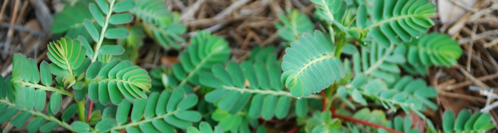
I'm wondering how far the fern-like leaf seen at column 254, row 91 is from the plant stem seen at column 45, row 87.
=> 0.098 m
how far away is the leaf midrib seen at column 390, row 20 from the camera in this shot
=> 0.206 m
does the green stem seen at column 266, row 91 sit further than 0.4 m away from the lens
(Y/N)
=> N
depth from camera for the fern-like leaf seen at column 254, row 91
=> 0.224 m
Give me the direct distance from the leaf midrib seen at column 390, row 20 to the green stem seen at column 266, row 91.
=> 0.070 m
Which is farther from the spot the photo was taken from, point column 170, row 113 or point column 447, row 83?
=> Point column 447, row 83
